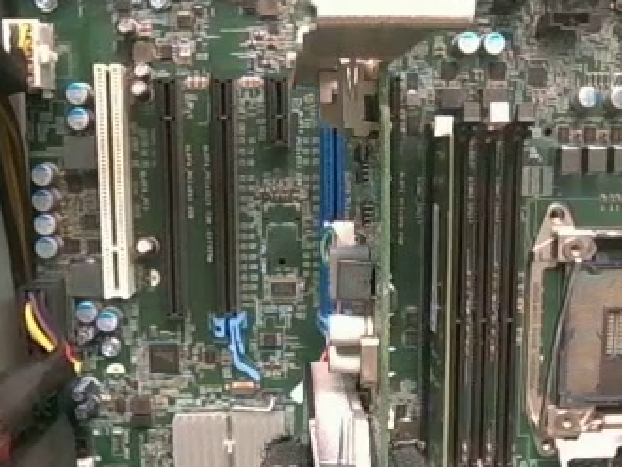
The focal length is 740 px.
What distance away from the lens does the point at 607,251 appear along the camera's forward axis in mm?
290

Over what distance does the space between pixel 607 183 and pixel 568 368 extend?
0.244 ft

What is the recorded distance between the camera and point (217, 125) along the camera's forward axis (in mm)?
271

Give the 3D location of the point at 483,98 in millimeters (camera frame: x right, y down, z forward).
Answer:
(64, -50, 279)

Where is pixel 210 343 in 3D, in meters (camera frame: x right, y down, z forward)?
(-0.040, 0.043, 0.290)

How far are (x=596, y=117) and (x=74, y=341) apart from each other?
219mm

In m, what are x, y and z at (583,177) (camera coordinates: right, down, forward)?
(0.105, -0.021, 0.289)

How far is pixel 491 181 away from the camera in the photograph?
0.283m

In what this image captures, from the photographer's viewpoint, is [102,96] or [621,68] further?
[621,68]

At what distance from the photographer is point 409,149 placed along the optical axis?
0.283 metres

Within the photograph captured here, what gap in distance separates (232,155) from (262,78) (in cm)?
3.1

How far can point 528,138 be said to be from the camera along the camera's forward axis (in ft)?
0.937

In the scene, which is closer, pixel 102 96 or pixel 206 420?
pixel 102 96

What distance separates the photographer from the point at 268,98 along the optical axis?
27.1cm

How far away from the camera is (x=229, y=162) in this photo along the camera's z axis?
10.81 inches

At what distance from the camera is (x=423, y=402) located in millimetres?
297

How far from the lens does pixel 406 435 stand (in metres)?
0.298

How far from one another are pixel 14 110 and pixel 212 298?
0.326ft

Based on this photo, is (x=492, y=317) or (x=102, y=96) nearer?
(x=102, y=96)

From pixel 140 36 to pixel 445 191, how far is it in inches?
5.01

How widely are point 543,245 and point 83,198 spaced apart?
0.178 meters
